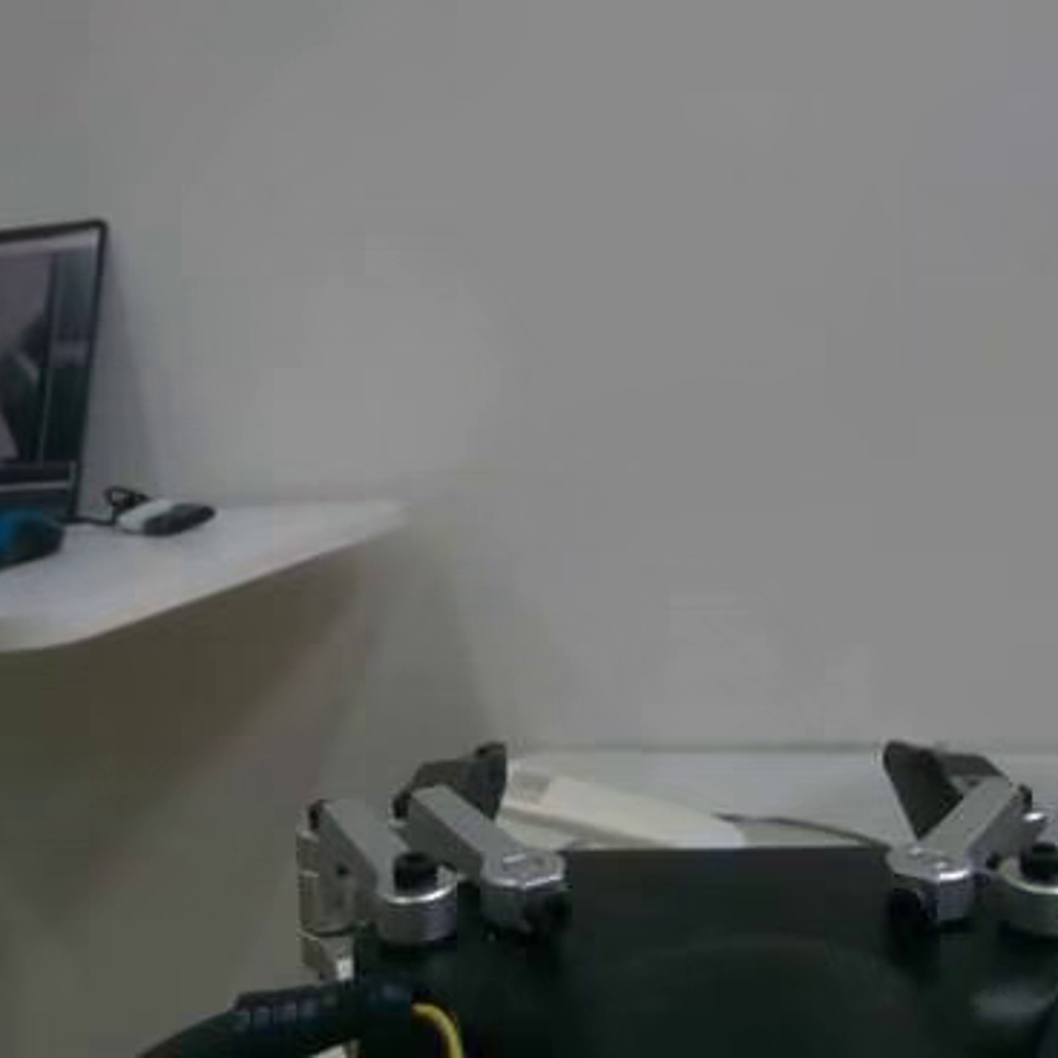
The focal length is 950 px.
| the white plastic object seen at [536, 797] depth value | 0.470 m |
